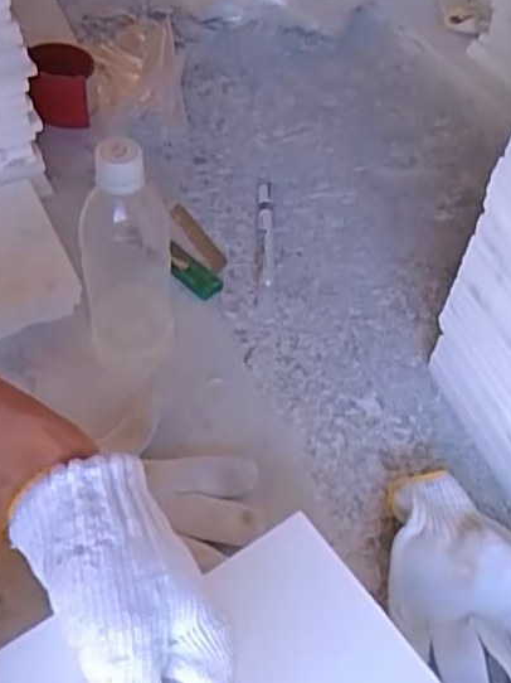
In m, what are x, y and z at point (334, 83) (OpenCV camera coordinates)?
(0.098, -0.322, 0.903)

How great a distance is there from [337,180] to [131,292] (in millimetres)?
316

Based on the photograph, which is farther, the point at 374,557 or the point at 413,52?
the point at 413,52

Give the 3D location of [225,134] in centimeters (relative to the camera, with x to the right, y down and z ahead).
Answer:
(-3.4, -24.1, 84.1)

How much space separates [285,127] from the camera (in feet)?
2.757

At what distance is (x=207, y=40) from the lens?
0.991 m

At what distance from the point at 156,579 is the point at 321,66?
81.8cm

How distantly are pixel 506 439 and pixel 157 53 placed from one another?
67.7 cm

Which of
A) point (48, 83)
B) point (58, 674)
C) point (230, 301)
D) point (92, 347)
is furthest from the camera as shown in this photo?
point (48, 83)

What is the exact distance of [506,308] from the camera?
500 millimetres

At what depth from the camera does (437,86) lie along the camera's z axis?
0.908m

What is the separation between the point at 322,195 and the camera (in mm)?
775

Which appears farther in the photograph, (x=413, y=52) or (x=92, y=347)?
(x=413, y=52)

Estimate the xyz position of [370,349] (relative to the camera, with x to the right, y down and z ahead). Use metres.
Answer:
(0.101, 0.007, 0.648)

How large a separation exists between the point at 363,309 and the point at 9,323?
1.022 feet

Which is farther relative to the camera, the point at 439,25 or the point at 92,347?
the point at 439,25

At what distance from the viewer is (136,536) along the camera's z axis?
0.278 meters

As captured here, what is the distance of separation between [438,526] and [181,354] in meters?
0.236

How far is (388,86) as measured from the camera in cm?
91.2

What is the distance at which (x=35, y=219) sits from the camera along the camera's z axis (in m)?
0.659

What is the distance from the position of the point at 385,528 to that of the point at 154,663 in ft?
1.017

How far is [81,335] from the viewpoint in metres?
0.607

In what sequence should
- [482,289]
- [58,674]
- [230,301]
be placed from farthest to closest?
[230,301], [482,289], [58,674]
